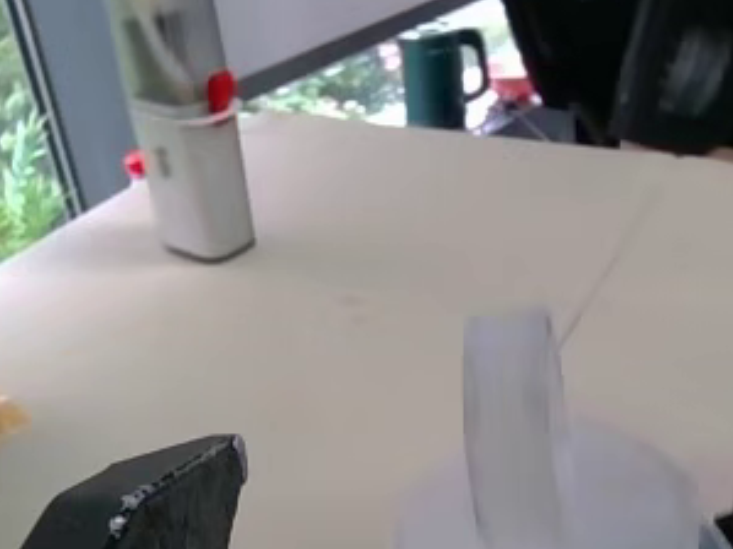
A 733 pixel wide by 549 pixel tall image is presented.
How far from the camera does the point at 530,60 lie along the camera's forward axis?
1.122 metres

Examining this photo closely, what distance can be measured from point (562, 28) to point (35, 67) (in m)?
0.563

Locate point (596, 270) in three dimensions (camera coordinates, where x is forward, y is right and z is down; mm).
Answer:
(582, 139, -2)

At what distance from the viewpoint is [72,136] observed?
1.105 m

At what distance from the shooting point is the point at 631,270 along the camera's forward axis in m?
0.579

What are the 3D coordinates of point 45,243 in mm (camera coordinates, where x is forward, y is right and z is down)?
(660, -207, -18)

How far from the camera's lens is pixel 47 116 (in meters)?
1.099

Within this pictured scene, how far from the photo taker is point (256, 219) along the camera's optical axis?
674 mm

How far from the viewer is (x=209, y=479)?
0.093m

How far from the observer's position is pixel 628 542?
12.3 cm

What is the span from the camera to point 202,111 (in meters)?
0.579

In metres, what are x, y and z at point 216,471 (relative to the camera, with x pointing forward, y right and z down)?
(0.094, -0.014, 0.019)

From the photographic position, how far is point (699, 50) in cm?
89.6

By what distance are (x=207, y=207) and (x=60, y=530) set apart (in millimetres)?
534

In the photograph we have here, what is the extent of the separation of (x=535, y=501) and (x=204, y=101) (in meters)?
0.486
